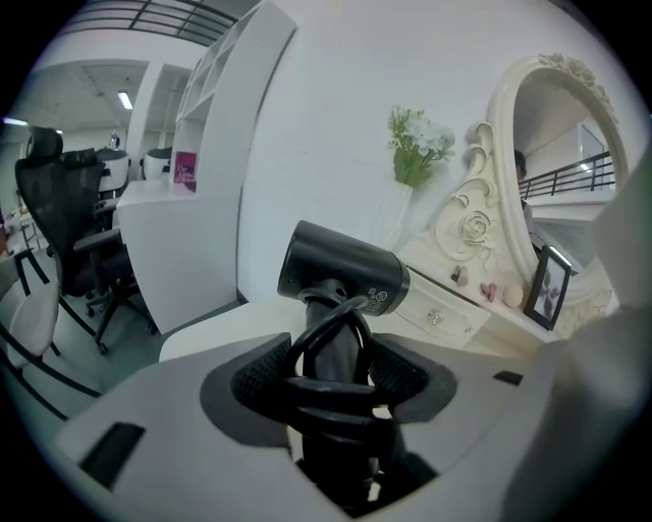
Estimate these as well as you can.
(1) Seen from the camera, which is farther off, the hair dryer @ (341,270) or the small drawer @ (437,314)?
Solution: the small drawer
(2) Seen from the camera, which is farther off, point (342,223) or point (243,178)?
Solution: point (243,178)
(3) Seen from the camera, which is farther off, point (447,319) or point (280,218)?
Solution: point (280,218)
(4) Seen from the camera, which is farther off, point (460,346) or point (265,218)?
Solution: point (265,218)
(5) How far does point (227,243) lie from the point of view of this shot?
Solution: 81.5 centimeters
(6) In the actual world, the small drawer @ (437,314) is how far from the hair dryer @ (341,270)?
Solution: 18.1 centimeters
(7) Say how far point (265,218) is from point (342,223).
Solution: 40.2 centimeters
